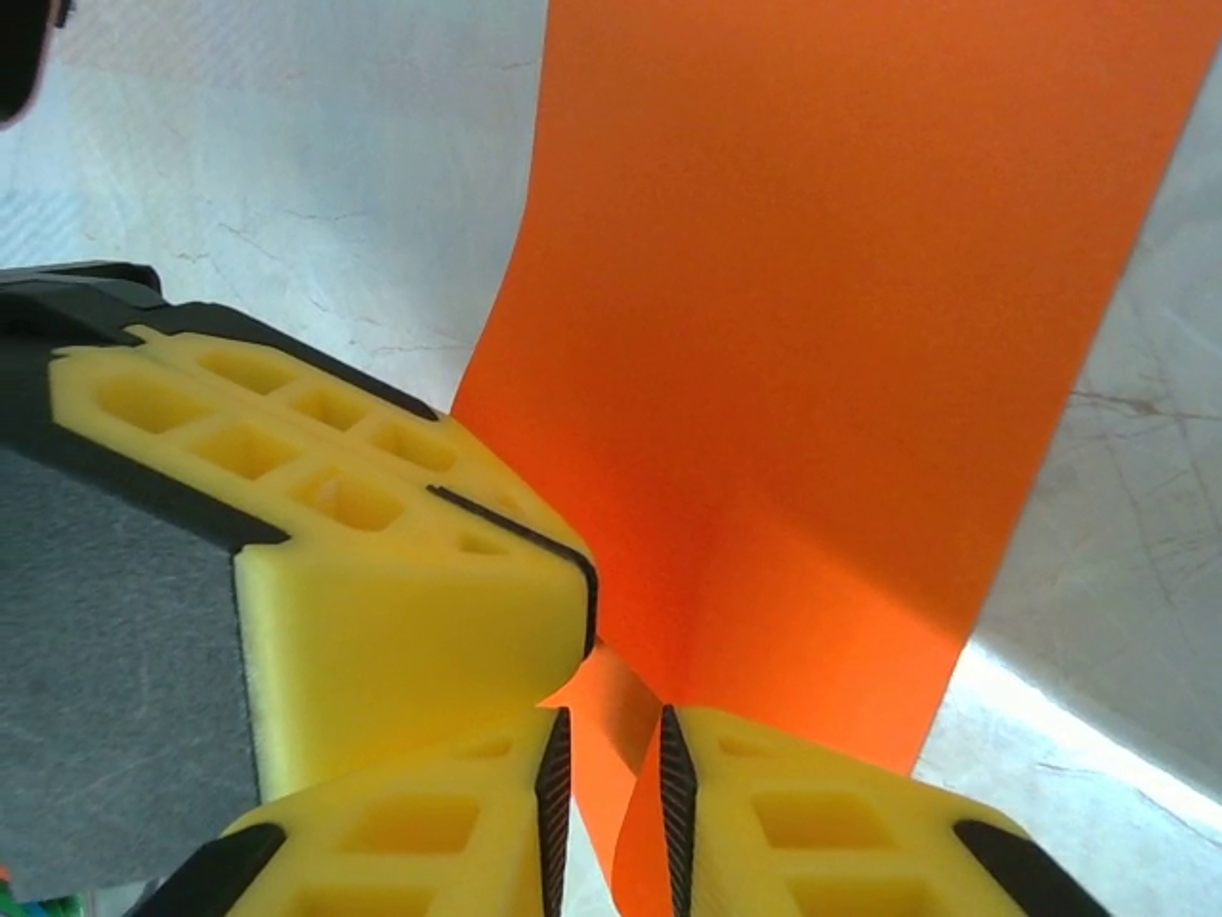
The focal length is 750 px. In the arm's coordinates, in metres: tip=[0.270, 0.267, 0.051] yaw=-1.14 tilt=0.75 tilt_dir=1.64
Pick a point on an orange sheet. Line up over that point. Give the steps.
Orange sheet: pixel (829, 230)
Going straight down, the gripper lands at: (782, 630)
Error right in the image ≈ 0.006 m
Error up in the image ≈ 0.063 m
Image right, in the arm's axes = (cos(yaw), sin(yaw)) = (cos(-1.14), sin(-1.14)) = (0.418, -0.909)
Image up, in the arm's axes = (-sin(yaw), cos(yaw)) = (0.909, 0.418)
Move = error right × image right + error up × image up = 0.006 × (0.418, -0.909) + 0.063 × (0.909, 0.418) = (0.060, 0.021) m
New position = tip + move = (0.270, 0.267) + (0.060, 0.021) = (0.330, 0.288) m
Distance to move = √(0.060² + 0.021²) = 0.064 m
Lined up already (within 0.02 m)? 0.064 ≥ 0.02, so no
